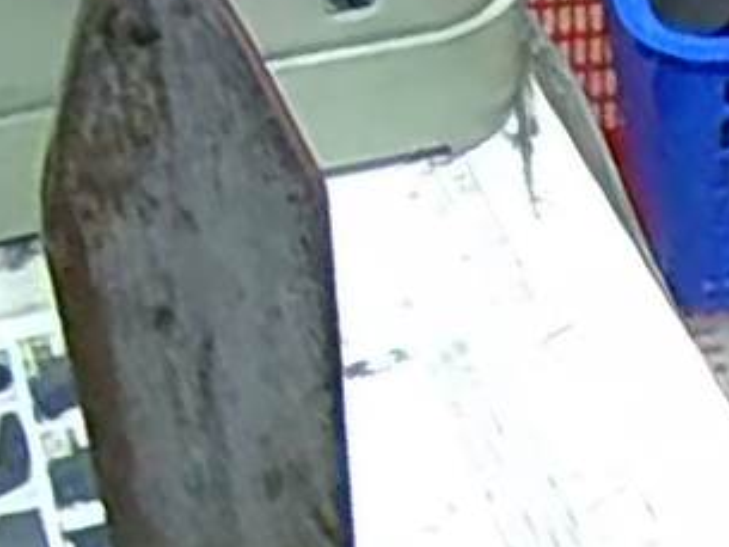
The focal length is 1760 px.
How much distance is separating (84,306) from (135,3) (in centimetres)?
5.2

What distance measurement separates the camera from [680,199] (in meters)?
1.01

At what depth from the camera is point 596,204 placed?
1.797 ft

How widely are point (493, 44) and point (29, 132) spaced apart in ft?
0.51

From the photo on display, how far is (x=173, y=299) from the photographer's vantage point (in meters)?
0.26

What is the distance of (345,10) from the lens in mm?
516

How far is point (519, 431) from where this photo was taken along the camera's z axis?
0.47m

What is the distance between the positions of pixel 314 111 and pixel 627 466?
5.72 inches

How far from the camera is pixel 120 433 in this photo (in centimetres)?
27.4

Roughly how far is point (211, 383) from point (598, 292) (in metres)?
0.26

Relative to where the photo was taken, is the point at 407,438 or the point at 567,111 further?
the point at 567,111

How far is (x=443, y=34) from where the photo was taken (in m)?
0.53

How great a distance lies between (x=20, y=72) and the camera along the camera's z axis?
0.49 meters

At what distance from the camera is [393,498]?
1.510ft

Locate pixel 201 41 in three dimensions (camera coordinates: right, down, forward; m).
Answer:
(-0.021, -0.030, 0.228)

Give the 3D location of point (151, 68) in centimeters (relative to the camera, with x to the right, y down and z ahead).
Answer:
(-2.8, -2.7, 23.0)

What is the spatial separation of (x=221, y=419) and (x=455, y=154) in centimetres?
29.2

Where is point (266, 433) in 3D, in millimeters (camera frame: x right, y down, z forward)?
(-16, 26, 281)

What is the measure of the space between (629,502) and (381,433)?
0.07 meters
